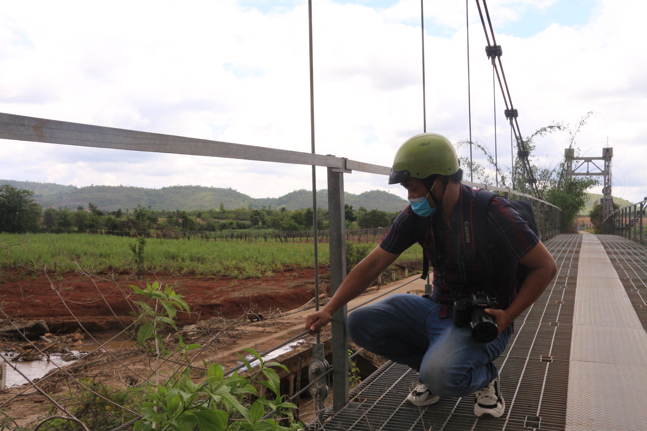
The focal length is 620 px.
The actual length of the green helmet @ [424, 158] is close to 26 centimetres.
Width-wise, the man crouching on bridge @ [452, 280] comes in at 83 centimetres.
The width of the white sneaker @ [489, 400] is 13 centimetres.
